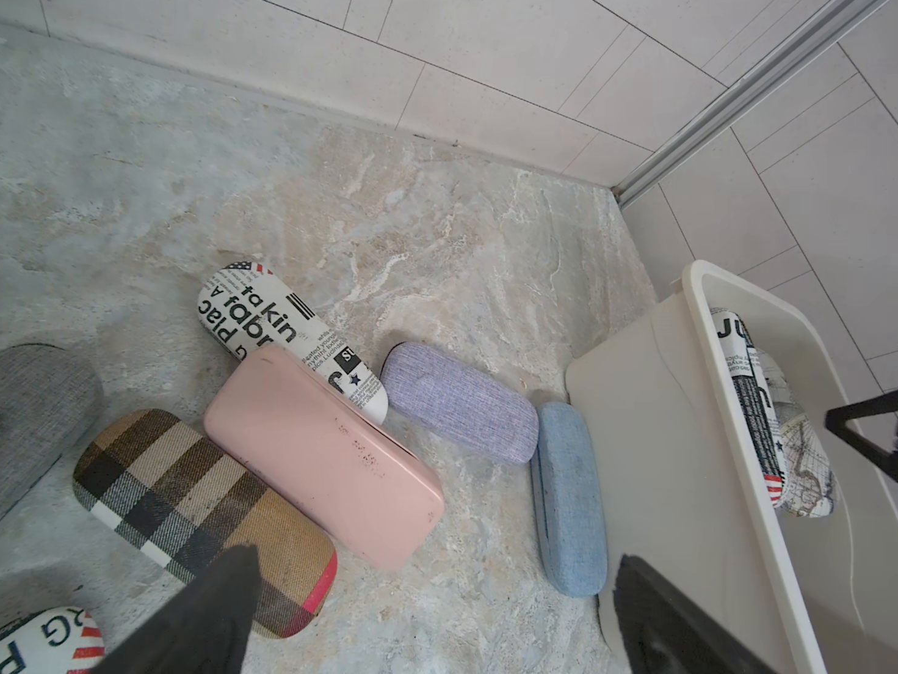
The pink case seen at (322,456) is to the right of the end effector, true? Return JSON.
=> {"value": false}
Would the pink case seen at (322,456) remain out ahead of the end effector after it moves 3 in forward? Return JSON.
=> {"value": true}
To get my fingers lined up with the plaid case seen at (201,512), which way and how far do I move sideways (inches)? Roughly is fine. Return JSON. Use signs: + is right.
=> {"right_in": -5}
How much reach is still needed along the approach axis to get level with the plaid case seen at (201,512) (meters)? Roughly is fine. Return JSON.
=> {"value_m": 0.10}
